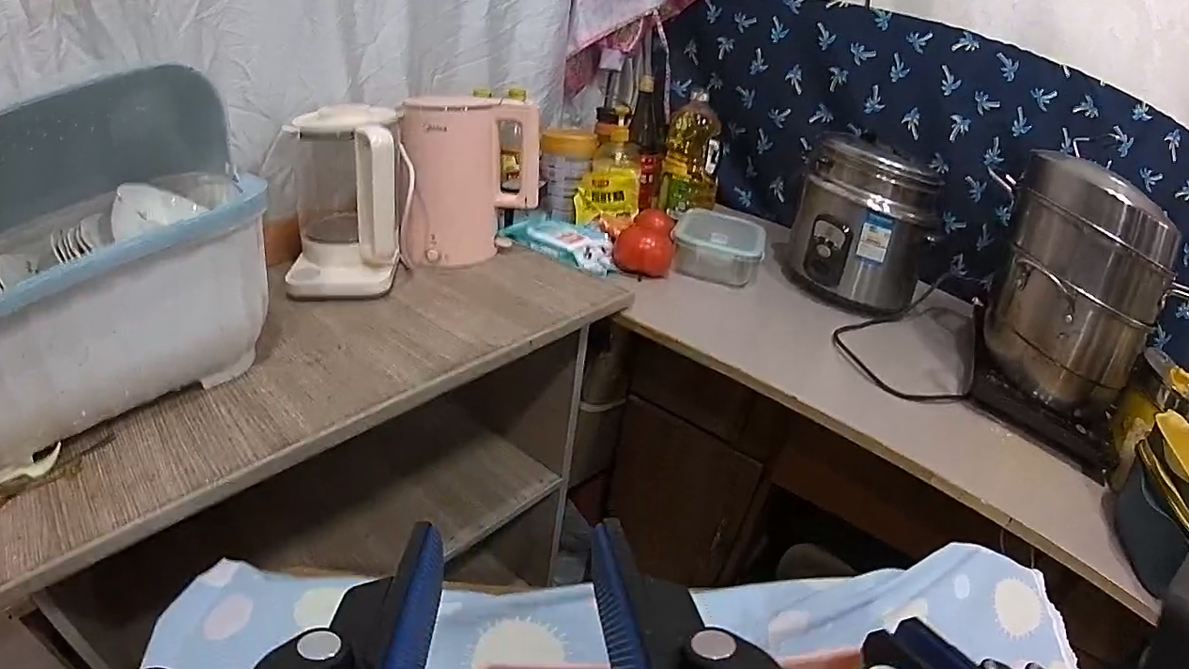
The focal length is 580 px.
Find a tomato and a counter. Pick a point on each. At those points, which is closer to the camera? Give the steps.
Tomato: at (645, 240), depth ≈ 85.0 cm
Counter: at (778, 338), depth ≈ 73.2 cm
Compare the depths: 73.2 < 85.0
Closer: counter
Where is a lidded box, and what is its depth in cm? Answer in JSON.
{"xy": [717, 244], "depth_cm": 83.4}
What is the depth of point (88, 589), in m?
0.45
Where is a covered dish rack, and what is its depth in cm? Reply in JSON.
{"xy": [83, 282], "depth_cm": 36.2}
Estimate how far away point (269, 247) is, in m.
0.77
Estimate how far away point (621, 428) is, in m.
1.02
